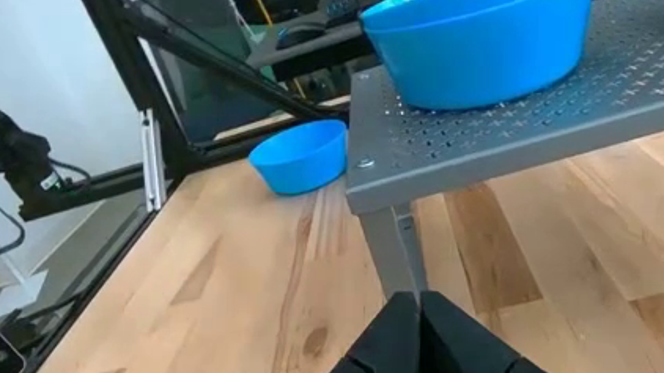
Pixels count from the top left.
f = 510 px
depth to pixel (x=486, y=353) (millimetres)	72
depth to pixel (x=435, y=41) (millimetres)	233
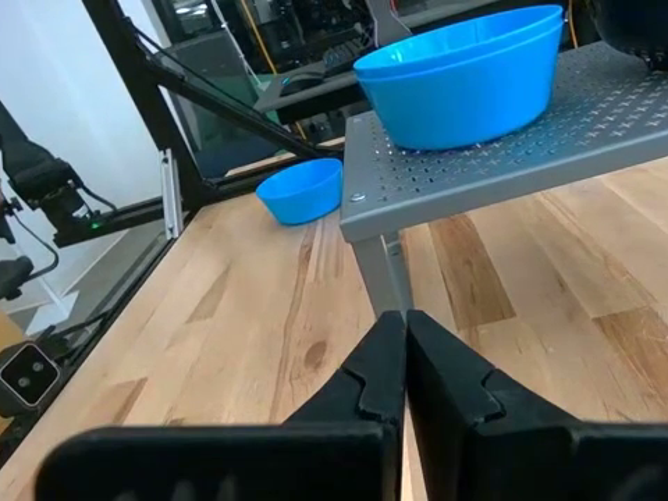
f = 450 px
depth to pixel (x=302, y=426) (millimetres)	35
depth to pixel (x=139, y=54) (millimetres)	675
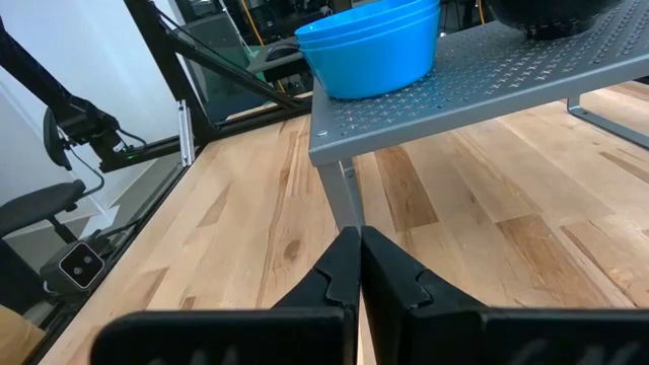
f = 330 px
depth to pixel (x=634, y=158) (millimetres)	319
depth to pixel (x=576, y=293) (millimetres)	223
